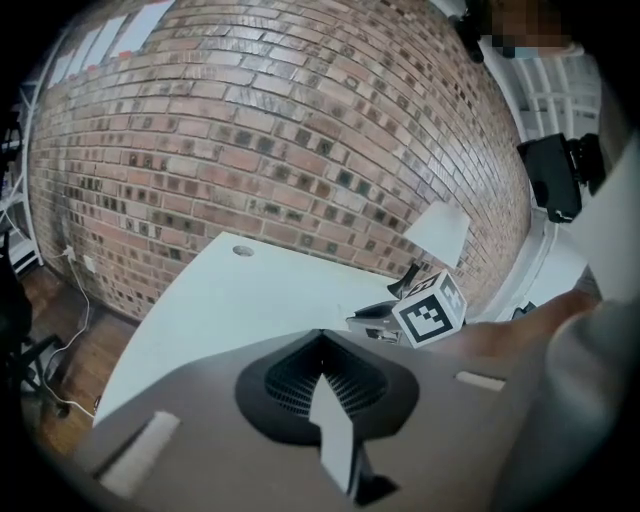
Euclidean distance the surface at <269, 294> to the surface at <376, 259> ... 19.2 inches
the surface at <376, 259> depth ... 24.5 inches
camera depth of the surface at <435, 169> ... 19.0 inches
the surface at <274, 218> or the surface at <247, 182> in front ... The surface at <247, 182>
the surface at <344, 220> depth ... 20.1 inches
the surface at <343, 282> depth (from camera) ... 17.7 inches
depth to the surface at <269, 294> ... 11.2 inches
